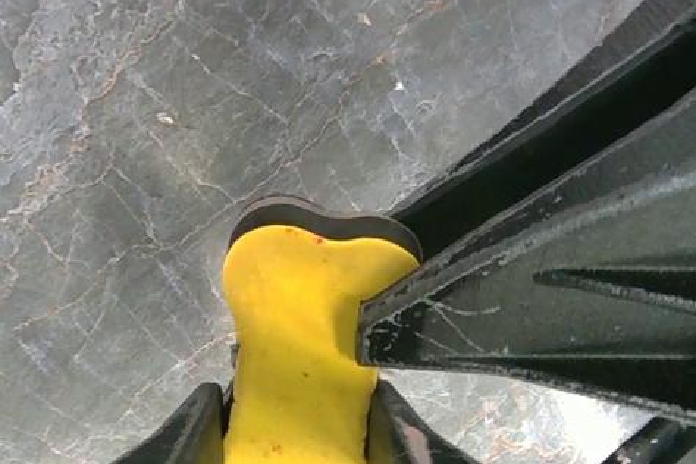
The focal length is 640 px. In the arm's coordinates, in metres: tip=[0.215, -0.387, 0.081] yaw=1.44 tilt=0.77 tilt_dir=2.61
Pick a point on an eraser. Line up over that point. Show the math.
Eraser: pixel (297, 353)
Going straight down, the gripper lands at: (295, 396)
Gap right in the image ≈ -0.006 m
Gap up in the image ≈ 0.015 m
Image right, in the arm's axes = (cos(yaw), sin(yaw)) = (cos(1.44), sin(1.44)) = (0.130, 0.991)
Image up, in the arm's axes = (-sin(yaw), cos(yaw)) = (-0.991, 0.130)
Move = gap right × image right + gap up × image up = -0.006 × (0.130, 0.991) + 0.015 × (-0.991, 0.130) = (-0.016, -0.004) m
New position = tip + move = (0.215, -0.387) + (-0.016, -0.004) = (0.199, -0.391) m
Distance to move = √((-0.016)² + (-0.004)²) = 0.016 m
Lined up before moving (within 0.02 m)? 0.016 < 0.02, so yes
